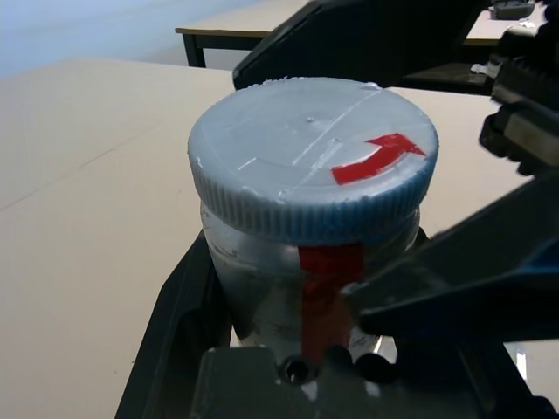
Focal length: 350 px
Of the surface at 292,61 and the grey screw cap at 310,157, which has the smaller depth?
The grey screw cap at 310,157 is in front.
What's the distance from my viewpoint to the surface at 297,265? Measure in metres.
About 0.068 metres from the camera.
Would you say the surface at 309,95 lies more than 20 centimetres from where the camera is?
Nope.
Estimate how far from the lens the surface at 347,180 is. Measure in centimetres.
The camera is 6.1 centimetres from the surface at 347,180.
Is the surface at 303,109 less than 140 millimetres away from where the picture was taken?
Yep.
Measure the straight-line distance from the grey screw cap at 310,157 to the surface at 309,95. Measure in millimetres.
roughly 24 millimetres
